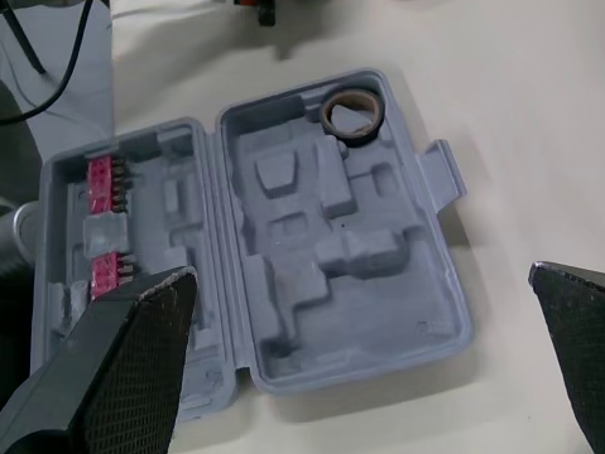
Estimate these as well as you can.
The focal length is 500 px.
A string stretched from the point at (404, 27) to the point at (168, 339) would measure 35.4 centimeters.
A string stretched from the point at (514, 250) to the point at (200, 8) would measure 32.1 centimeters.
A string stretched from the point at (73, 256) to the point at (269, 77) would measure 19.0 centimeters.
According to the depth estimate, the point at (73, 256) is 33.5 centimeters from the camera.
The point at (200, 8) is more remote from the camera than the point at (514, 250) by 13.7 centimeters.
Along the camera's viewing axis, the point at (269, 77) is 37.7 centimeters out.
